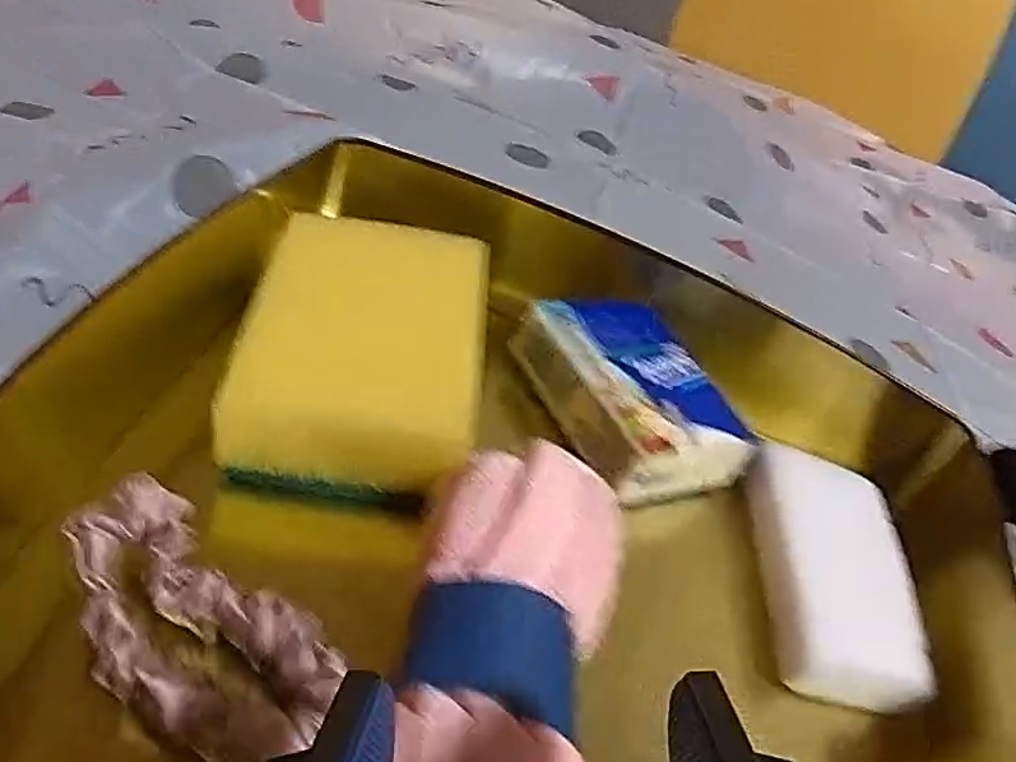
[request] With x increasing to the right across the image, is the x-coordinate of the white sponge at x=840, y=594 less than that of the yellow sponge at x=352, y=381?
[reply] No
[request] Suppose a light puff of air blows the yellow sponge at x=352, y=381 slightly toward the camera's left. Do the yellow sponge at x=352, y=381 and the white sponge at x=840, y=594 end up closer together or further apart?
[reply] Further apart
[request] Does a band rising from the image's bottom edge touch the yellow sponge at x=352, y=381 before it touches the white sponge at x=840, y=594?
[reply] No
